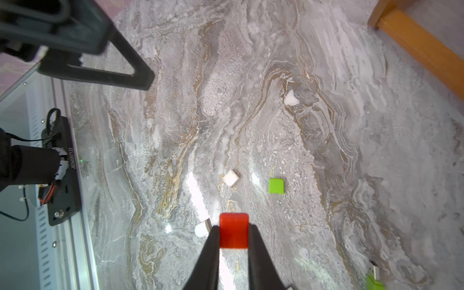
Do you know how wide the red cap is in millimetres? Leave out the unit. 16
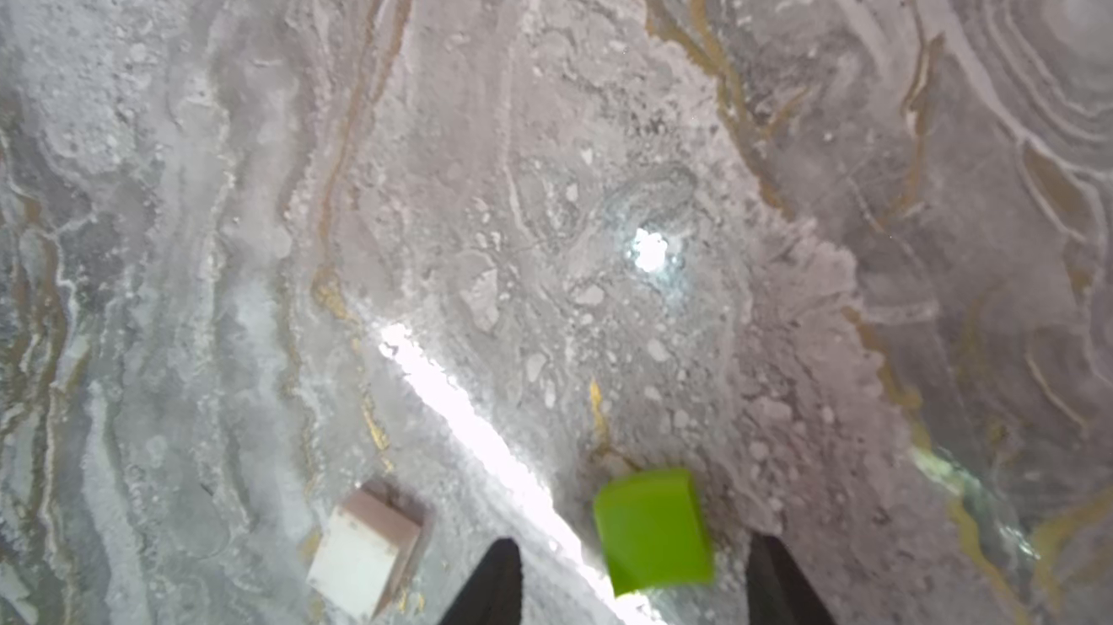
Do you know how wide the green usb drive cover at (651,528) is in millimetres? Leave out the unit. 19
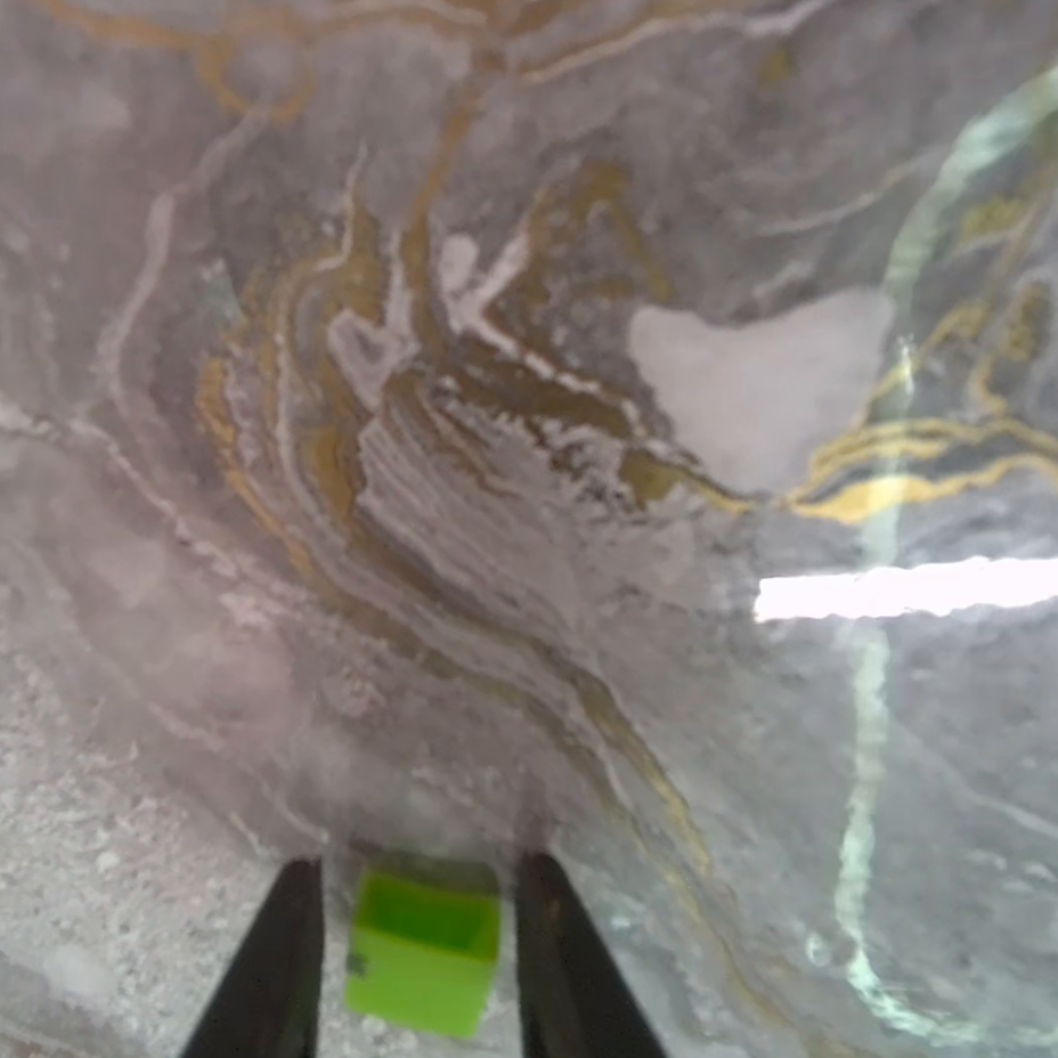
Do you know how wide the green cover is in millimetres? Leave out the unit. 18
